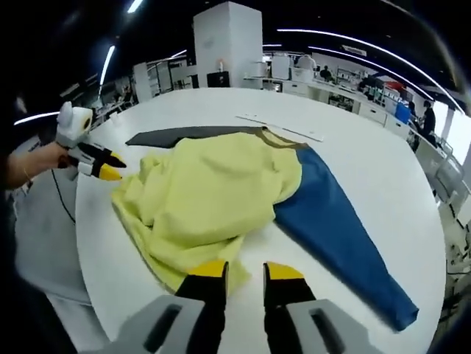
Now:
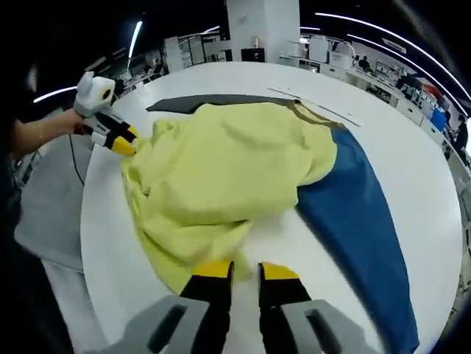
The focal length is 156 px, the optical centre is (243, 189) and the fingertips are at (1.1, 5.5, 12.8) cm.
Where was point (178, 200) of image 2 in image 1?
[180, 226]
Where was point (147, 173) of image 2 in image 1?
[144, 206]
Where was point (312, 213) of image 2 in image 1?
[289, 225]
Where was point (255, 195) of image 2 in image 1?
[240, 215]
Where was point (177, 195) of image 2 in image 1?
[178, 222]
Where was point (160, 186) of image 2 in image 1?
[161, 218]
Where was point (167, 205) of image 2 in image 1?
[171, 232]
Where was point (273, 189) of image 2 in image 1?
[255, 210]
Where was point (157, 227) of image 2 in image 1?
[164, 252]
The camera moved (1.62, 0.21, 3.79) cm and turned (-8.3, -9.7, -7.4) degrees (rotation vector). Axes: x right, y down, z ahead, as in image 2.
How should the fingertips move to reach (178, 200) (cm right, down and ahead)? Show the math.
In image 1: (180, 226)
Lens distortion: small
With the camera's turn undone = (180, 226) rotated by (8.3, 9.7, 7.4) degrees = (207, 195)
Disparity in x = 207 - 178 = 29 px
Pixels from centre = 207 - 243 = -36 px
Depth = (focal length * move right - pixels from centre * move ahead) / disparity = (156 * 1.62 - (-36) * 3.79) / 29 = (252.72 - (-136.44)) / 29 = 389.16 / 29 = 13.4 cm
Right of the camera: about -5.9 cm
Down from the camera: about 1.0 cm
Offset = (right, down, depth) - fingertips = (-5.9, 1.0, 13.4) - (1.1, 5.5, 12.8) = (-7.0, -4.5, 0.6) cm
Between the fingers? no
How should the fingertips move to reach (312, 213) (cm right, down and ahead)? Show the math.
In image 1: (289, 225)
Lens distortion: small
With the camera's turn undone = (289, 225) rotated by (8.3, 9.7, 7.4) degrees = (314, 211)
Disparity in x = 314 - 312 = 2 px, too small to triangulate
Depth by eye: about 14.2 cm
Right of the camera: about 6.9 cm
Down from the camera: about 2.3 cm
Offset = (right, down, depth) - fingertips = (6.9, 2.3, 14.2) - (1.1, 5.5, 12.8) = (5.8, -3.2, 1.4) cm
Between the fingers? no
